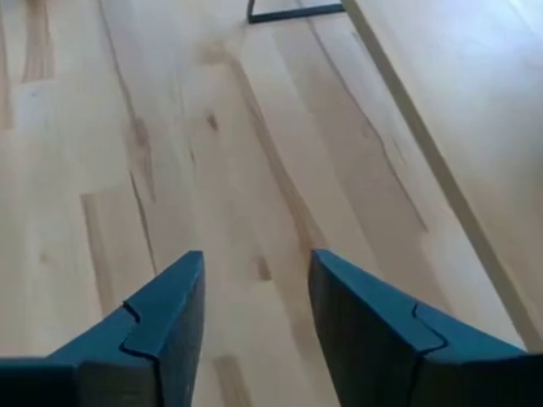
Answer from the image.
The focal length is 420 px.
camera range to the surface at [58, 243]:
314 millimetres
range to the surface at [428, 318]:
74 millimetres
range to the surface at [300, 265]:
345 millimetres
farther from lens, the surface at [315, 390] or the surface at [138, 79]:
the surface at [138, 79]
